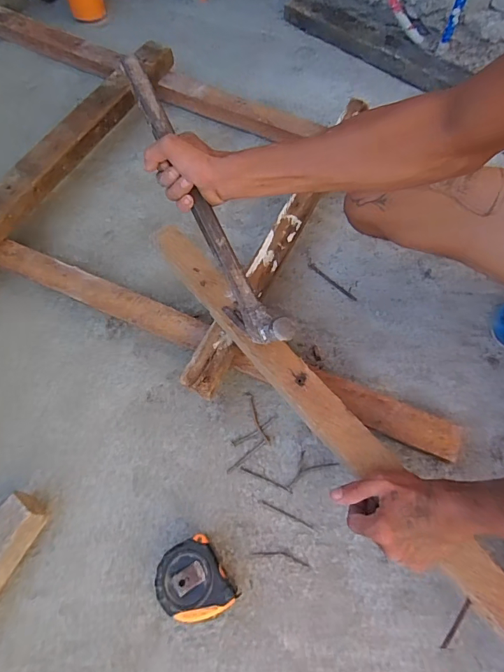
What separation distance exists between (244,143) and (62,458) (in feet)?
2.215

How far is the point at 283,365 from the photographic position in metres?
0.527

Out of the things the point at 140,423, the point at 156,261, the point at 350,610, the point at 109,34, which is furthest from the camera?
the point at 109,34

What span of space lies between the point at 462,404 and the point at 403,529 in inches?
10.40

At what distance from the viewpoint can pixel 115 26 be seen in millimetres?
925

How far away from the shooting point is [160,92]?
0.831 meters

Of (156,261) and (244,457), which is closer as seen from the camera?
(244,457)

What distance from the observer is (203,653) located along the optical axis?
20.67 inches

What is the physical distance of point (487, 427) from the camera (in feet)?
2.000

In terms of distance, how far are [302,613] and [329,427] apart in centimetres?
23.3

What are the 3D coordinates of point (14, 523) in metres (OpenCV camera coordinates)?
(-0.288, 0.221, 0.525)

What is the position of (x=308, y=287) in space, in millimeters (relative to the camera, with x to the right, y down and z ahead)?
(98, -91, 685)

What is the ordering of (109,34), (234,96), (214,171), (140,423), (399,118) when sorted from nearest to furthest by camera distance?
1. (399,118)
2. (214,171)
3. (140,423)
4. (234,96)
5. (109,34)

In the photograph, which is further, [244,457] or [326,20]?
[326,20]

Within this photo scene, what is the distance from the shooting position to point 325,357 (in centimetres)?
64.9

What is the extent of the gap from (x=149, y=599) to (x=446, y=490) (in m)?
0.379

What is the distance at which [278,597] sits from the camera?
1.784 ft

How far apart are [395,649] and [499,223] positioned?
0.522m

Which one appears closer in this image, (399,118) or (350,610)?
(399,118)

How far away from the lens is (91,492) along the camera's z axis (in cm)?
58.9

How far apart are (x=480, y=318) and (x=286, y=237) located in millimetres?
344

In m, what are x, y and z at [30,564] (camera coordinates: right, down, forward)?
(-0.281, 0.283, 0.556)

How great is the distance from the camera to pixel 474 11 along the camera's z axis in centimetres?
81.6
